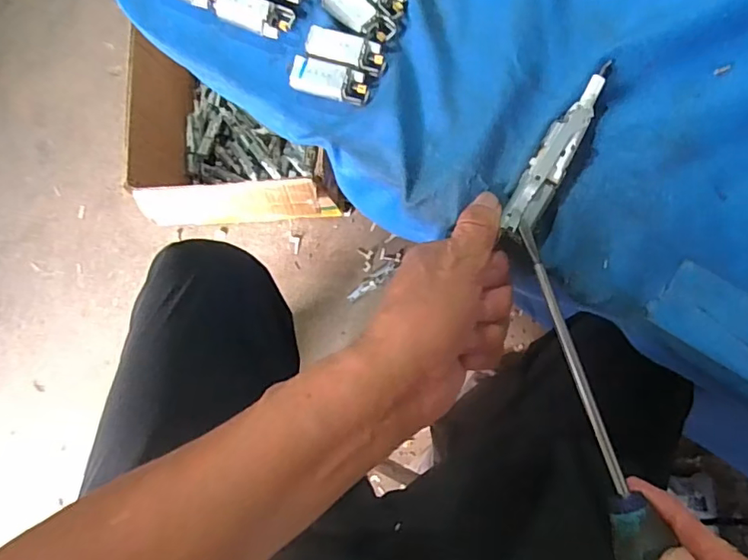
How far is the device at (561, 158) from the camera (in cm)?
29.4
